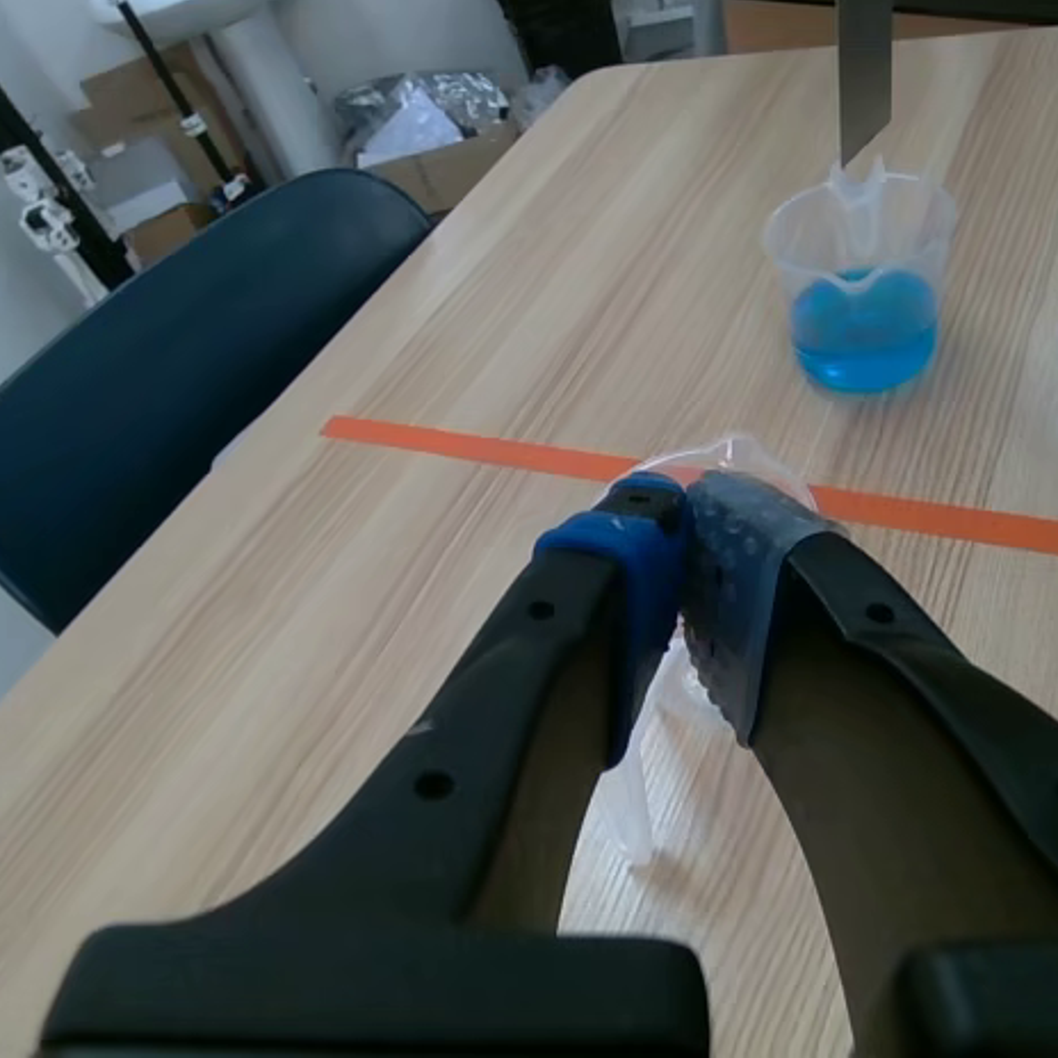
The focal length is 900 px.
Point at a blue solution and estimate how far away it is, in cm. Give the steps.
Position in the image: (867, 340)
Edges: (793, 337), (936, 326)
Size in pixels = √((936 − 793)² + (337 − 326)²) = 143 px
Real size ≈ 7.3 cm
Distance from the camera = focal length × real size ÷ size in pixels = 900 × 7.3 ÷ 143 = 45.9 cm
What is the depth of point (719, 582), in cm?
9.8
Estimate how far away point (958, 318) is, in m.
0.513
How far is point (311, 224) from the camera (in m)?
0.726
